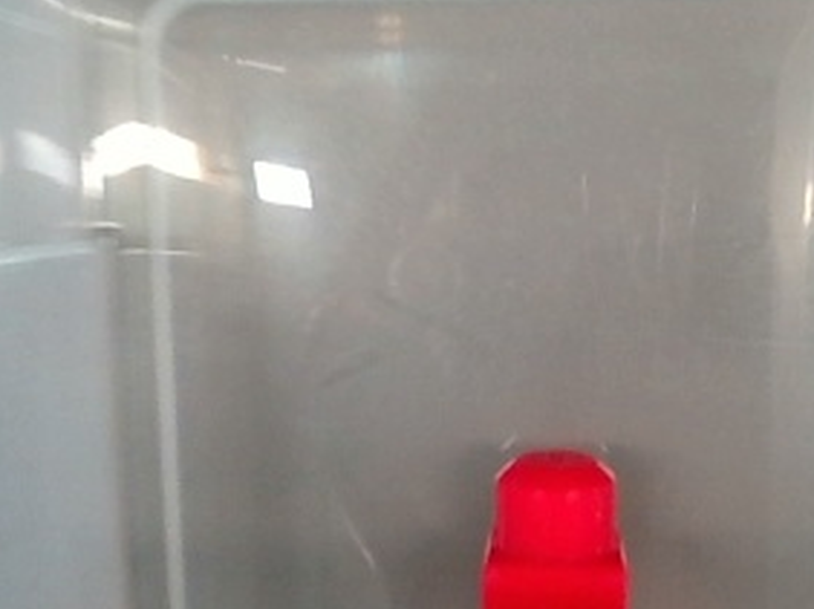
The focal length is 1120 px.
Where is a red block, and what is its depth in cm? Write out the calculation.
Position in the image: (558, 590)
Endpoints: (480, 588), (627, 588)
Span in pixels = 627 - 480 = 147 px
True span ~ 3.1 cm
Distance = focal length * true span / span in pixels = 1120 * 3.1 / 147 = 23.6 cm
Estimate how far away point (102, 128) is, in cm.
26.5
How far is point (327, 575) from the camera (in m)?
0.277
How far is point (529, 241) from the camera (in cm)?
26.0
